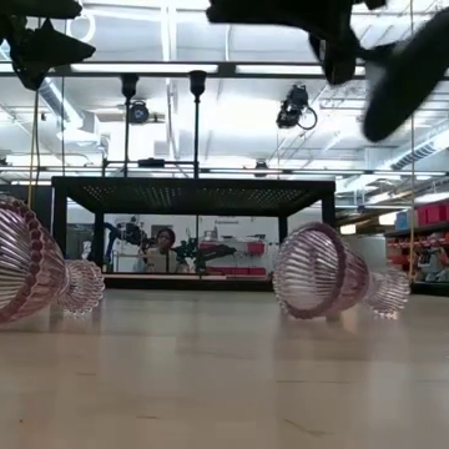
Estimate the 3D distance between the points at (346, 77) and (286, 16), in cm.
8.2
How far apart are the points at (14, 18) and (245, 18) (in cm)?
24.3
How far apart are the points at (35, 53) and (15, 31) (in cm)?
2.9
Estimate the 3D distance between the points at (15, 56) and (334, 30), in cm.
30.8
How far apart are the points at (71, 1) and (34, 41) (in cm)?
8.7
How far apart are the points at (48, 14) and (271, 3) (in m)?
0.193
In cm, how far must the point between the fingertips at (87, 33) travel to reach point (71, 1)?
3.2
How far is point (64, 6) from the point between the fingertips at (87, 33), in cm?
3.4
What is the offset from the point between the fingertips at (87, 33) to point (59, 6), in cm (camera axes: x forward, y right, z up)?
-3.1, -1.7, 0.7
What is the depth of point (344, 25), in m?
0.281
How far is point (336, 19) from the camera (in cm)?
29.1
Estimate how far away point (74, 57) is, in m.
0.399
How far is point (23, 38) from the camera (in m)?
0.414
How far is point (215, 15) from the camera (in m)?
0.265
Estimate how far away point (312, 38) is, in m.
0.338
